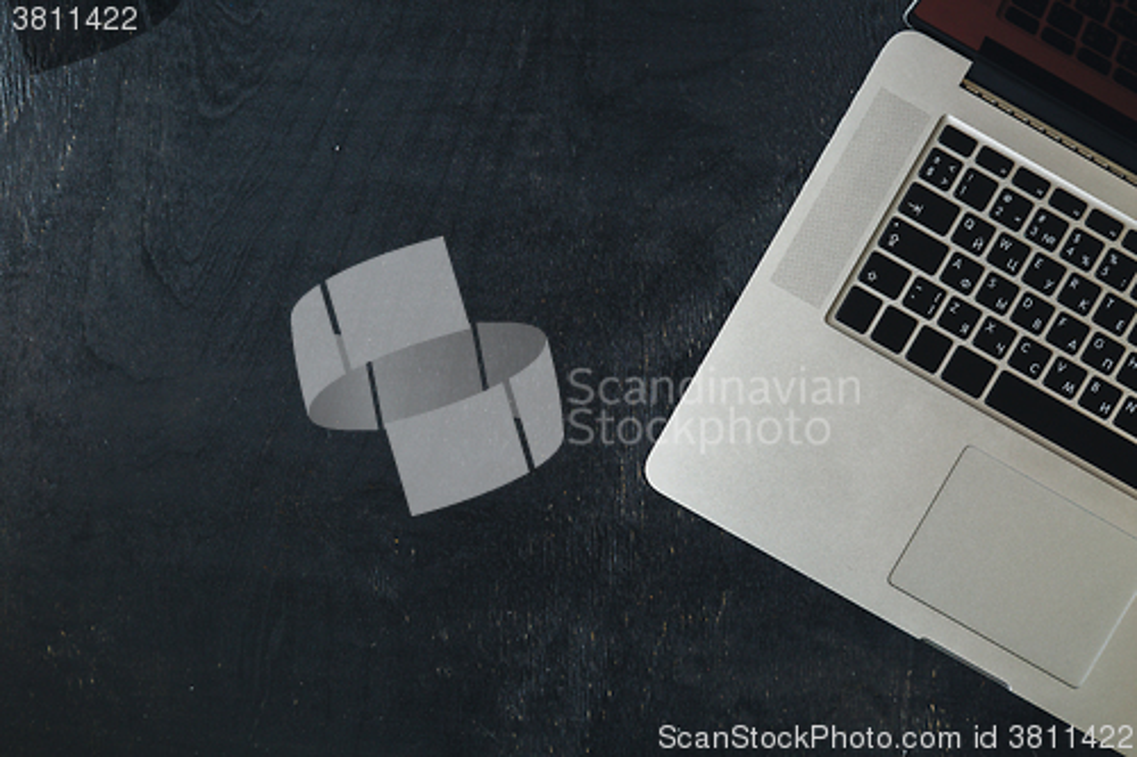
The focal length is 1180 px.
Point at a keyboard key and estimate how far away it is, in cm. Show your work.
Pixel: (913, 246)
Endpoints: (885, 230), (942, 262)
Apparent size = √((942 − 885)² + (262 − 230)²) = 65 px
True size ≈ 2.9 cm
Distance = focal length × true size ÷ apparent size = 1180 × 2.9 ÷ 65 = 52.6 cm
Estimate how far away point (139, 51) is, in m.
0.574
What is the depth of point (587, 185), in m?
0.564
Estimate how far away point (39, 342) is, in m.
0.571
